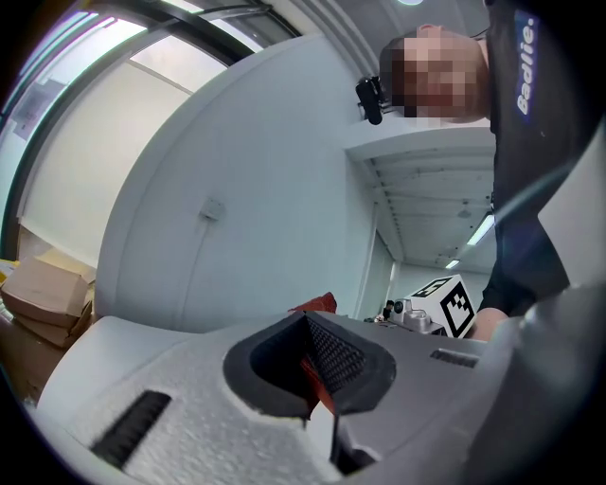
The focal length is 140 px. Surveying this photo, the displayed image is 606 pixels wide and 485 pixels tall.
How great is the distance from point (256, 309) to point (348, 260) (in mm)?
1079

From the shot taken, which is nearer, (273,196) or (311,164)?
(273,196)

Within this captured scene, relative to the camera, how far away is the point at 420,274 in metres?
3.90

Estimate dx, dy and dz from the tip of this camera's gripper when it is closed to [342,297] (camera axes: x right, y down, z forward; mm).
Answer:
(408, 551, 1339)

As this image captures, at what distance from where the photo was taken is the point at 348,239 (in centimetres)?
145.4

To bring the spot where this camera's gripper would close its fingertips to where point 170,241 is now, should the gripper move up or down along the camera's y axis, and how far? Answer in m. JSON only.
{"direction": "up", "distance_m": 0.056}

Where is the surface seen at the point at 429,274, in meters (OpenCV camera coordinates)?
(4.142, 1.070, 3.754)

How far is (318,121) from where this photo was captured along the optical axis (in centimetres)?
100.5

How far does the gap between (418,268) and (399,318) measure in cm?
539.2

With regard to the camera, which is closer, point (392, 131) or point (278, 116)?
point (278, 116)

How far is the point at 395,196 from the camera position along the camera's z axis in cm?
203.6

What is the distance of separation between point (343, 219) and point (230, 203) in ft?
3.40

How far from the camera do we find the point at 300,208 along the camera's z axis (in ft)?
3.05

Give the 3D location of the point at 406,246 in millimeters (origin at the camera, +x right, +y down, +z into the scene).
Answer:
(2898, 139, 3513)

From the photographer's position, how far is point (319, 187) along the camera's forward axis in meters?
1.06

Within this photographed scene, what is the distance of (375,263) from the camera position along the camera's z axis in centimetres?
292.4

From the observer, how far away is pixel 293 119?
2.678 ft

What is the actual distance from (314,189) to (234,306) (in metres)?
0.91

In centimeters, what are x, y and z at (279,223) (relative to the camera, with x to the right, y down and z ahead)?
(-13.8, -10.9, 81.5)

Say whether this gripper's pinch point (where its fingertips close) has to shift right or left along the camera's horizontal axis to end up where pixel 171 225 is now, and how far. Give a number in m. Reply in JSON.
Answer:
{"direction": "left", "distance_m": 0.519}

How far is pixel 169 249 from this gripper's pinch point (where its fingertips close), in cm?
62.1

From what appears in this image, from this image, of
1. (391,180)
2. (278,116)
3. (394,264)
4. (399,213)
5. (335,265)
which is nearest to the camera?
(278,116)

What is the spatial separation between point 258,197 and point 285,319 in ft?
2.34

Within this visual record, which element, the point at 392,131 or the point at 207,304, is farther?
the point at 392,131

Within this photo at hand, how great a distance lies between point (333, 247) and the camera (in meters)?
1.25

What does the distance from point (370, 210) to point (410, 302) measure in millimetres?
2022

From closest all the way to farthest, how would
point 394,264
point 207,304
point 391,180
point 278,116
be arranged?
point 207,304
point 278,116
point 391,180
point 394,264
